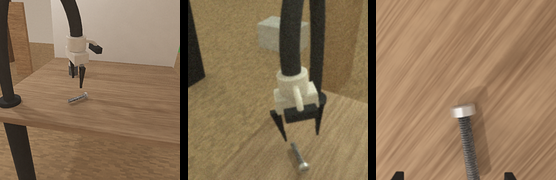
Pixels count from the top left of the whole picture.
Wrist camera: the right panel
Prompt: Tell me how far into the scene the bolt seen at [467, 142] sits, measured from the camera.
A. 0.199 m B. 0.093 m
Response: A

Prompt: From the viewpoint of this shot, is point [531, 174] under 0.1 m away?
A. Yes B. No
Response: B

